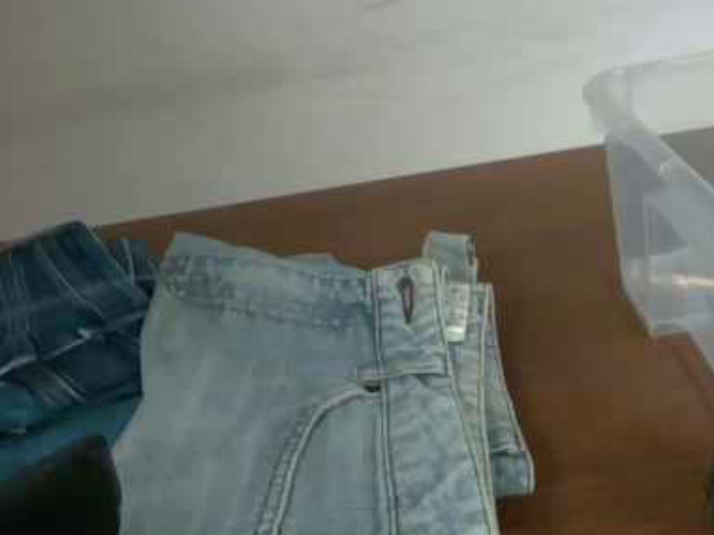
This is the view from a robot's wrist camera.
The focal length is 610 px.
extra camera distance the point at [498, 376] compared to the point at [543, 492]: 0.044 meters
extra camera distance the point at [121, 198] compared to the point at [705, 421]: 0.384 meters
the point at [436, 278] camera range: 0.355 meters
sensor-to-point at [374, 346] distance: 0.344 meters
the point at [675, 320] observed depth: 0.345 meters
